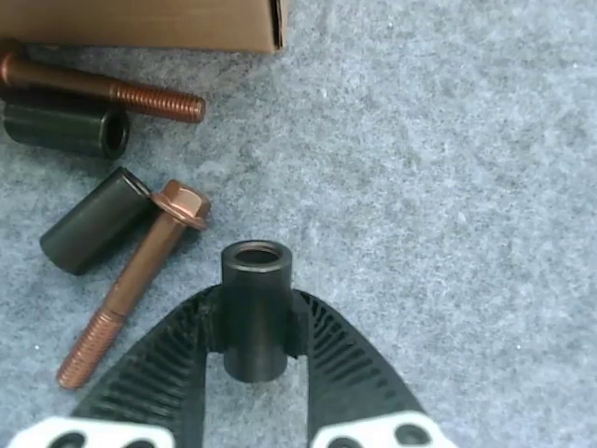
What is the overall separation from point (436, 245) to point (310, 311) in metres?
0.055

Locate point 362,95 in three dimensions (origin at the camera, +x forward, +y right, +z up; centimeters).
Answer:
(14.5, 2.0, 4.4)

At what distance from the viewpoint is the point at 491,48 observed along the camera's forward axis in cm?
14.4

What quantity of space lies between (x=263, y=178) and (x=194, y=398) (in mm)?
77

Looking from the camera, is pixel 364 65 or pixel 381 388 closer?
pixel 381 388

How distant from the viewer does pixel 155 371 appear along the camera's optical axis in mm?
88

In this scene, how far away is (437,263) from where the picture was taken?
5.52 inches

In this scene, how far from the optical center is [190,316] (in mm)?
106

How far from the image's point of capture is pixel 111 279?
5.68 inches

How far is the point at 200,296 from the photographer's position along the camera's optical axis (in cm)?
11.3

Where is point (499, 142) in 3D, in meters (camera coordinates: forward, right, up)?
(0.142, 0.065, 0.027)

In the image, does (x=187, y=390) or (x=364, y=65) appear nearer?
(x=187, y=390)

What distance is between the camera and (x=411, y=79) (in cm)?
14.5

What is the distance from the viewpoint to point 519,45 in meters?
0.143

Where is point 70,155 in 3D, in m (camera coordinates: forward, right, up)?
(0.150, -0.084, 0.024)

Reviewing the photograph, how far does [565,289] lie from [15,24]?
196 mm

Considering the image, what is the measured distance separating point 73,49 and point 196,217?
80 mm

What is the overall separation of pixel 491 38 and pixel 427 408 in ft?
0.410

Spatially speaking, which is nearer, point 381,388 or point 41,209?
point 381,388

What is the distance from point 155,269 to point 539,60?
5.73 inches

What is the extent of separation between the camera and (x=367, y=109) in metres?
0.145
